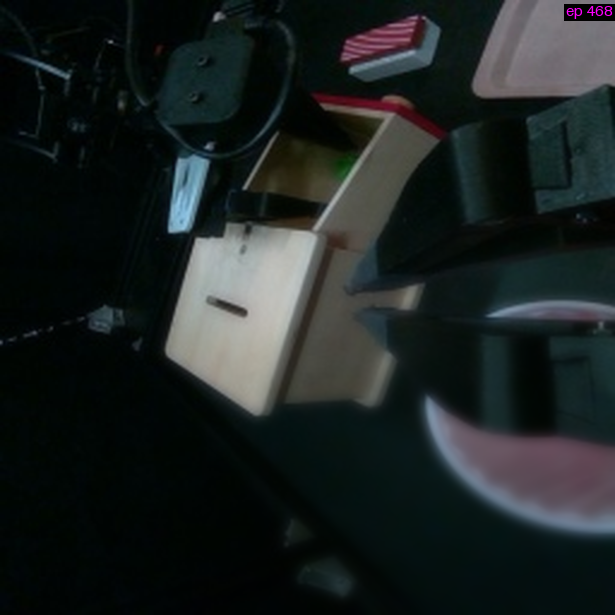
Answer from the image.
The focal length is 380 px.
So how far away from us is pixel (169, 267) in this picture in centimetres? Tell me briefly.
Depth: 74 centimeters.
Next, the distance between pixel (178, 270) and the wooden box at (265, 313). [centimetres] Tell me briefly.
I'd say 44 centimeters.
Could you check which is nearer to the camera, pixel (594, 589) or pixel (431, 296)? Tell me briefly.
Pixel (594, 589) is in front.
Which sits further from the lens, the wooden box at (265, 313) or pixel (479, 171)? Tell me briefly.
The wooden box at (265, 313) is the more distant one.
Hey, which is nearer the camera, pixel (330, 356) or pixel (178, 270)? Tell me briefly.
Going with pixel (330, 356).
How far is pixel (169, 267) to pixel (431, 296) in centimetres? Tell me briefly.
They're about 48 centimeters apart.
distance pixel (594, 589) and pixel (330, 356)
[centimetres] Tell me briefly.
I'd say 22 centimeters.
